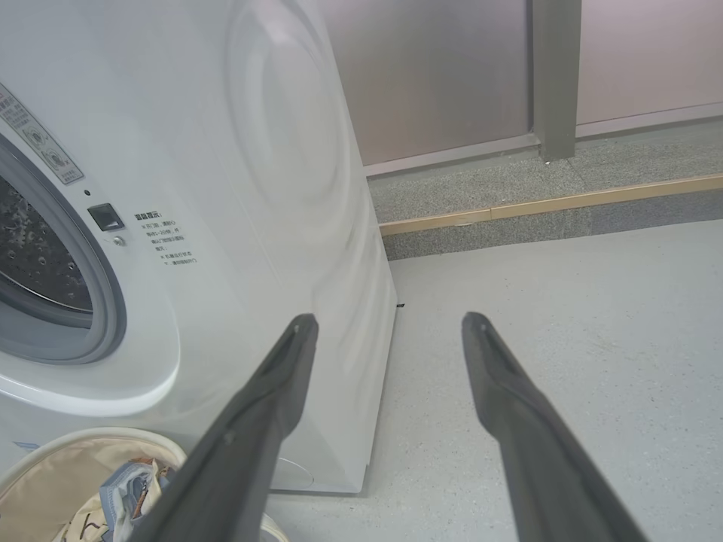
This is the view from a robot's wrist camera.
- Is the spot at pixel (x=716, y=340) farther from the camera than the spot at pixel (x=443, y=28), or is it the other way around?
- The spot at pixel (x=443, y=28).
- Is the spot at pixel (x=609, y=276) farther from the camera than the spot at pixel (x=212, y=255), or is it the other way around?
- The spot at pixel (x=609, y=276).
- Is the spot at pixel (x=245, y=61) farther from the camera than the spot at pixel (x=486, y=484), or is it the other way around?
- The spot at pixel (x=486, y=484).
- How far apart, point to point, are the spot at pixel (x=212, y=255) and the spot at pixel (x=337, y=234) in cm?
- Approx. 25.4 cm.
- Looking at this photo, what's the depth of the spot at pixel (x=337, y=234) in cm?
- Approx. 53.5 cm.
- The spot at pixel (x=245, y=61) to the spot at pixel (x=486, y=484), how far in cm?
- Approx. 59.3 cm.
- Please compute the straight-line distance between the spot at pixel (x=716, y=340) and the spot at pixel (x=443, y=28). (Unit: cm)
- Approx. 101.0 cm.
